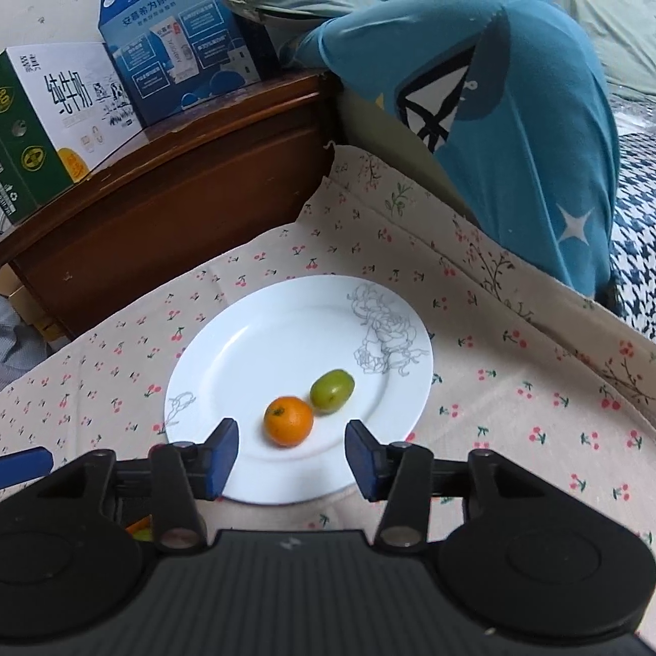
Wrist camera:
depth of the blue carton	45.3 centimetres
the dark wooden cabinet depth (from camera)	40.8 centimetres
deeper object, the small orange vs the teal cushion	The small orange
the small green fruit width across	3.2 centimetres
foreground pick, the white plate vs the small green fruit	The small green fruit
